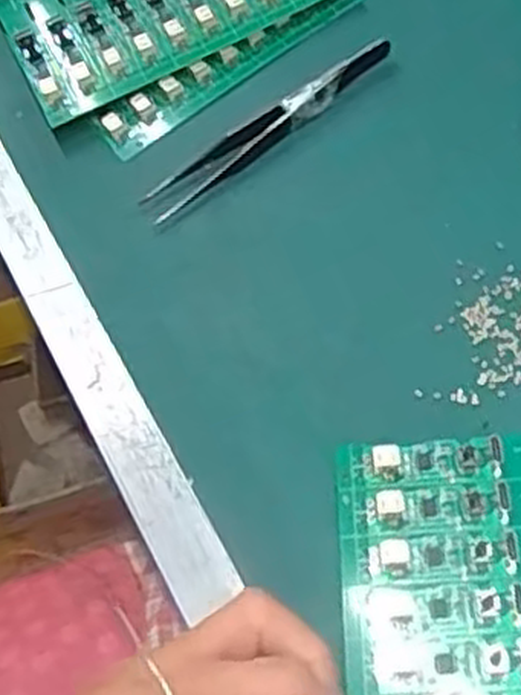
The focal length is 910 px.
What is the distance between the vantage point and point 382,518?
28.1 cm

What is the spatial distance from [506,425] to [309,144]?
134mm

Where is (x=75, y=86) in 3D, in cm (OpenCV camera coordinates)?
(-7.6, -10.7, 36.3)

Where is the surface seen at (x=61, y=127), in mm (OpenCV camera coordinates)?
(-80, -89, 362)

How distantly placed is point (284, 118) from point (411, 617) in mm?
185

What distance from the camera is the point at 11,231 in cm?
35.2

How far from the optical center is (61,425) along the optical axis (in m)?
1.141

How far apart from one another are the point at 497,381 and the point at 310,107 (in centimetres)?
13.1

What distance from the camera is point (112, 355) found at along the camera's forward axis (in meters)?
0.323

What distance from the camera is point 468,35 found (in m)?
0.359

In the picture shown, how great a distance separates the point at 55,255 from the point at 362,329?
0.395 ft

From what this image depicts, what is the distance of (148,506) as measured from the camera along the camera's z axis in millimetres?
297

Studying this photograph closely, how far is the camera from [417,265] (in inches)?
12.48

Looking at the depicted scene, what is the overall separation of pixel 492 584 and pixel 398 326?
0.280 ft

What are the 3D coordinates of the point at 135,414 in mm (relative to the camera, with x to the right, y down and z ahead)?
(-42, 21, 312)

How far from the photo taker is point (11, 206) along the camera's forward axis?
35.8 centimetres

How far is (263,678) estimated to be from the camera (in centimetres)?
24.2
